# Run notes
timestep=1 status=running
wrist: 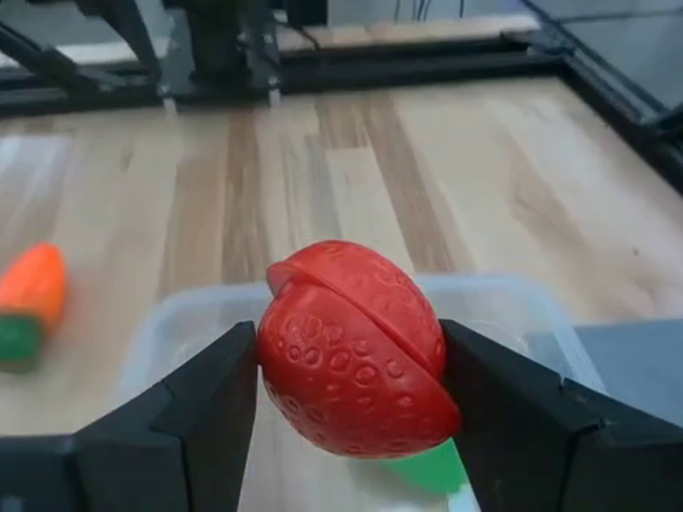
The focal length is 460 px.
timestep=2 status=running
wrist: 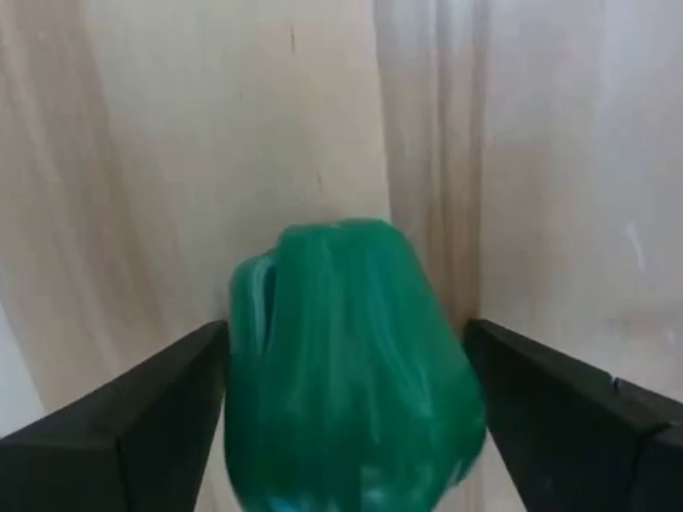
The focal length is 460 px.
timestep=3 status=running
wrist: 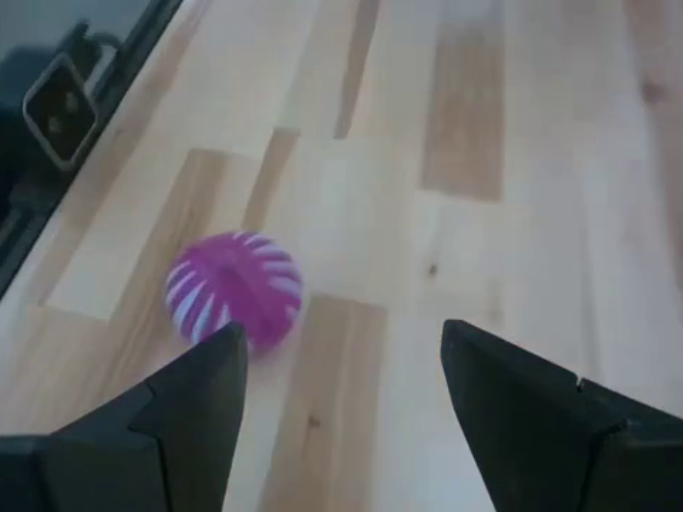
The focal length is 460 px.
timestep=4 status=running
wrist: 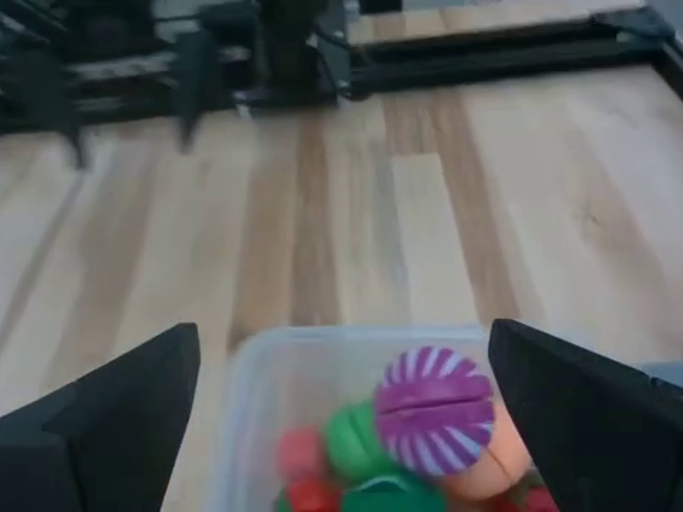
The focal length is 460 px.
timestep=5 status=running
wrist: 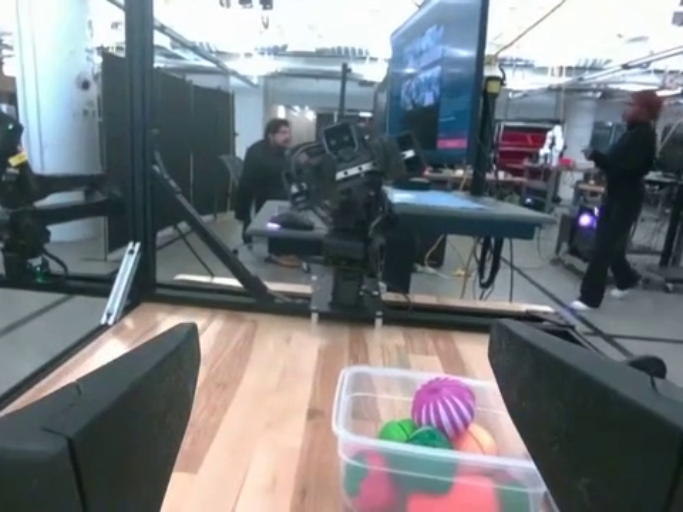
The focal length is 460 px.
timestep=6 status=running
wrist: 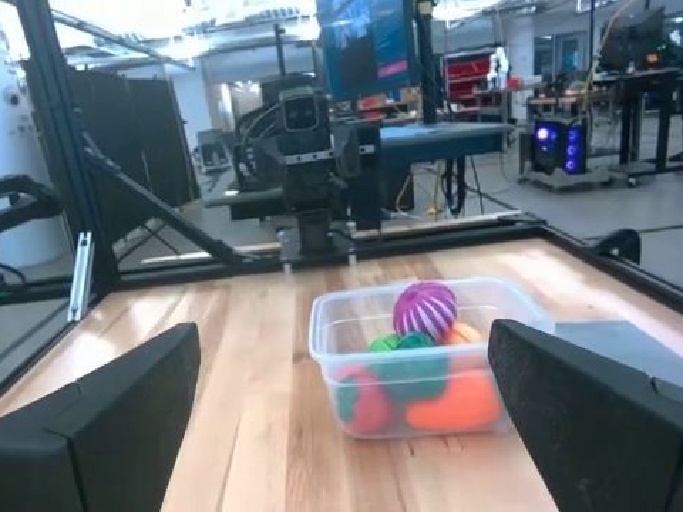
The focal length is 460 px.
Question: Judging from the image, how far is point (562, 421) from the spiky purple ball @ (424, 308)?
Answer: 294 millimeters

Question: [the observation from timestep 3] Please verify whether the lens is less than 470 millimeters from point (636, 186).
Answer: Yes

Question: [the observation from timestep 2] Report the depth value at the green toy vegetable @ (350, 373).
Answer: 81 millimeters

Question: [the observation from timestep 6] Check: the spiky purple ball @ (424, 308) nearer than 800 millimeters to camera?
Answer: Yes

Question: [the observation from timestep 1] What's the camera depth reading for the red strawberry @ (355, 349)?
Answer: 86 millimeters

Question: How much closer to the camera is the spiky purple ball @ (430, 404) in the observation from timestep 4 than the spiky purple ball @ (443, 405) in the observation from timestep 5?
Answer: 204 millimeters

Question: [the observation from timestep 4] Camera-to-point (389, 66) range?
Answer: 508 millimeters

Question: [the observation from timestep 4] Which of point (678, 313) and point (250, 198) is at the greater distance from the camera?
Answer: Point (250, 198)

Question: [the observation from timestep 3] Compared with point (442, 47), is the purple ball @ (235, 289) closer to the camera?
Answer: Yes

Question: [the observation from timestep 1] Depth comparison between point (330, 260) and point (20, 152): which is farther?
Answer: Point (20, 152)

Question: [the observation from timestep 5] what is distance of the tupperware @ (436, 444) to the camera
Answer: 363 millimeters

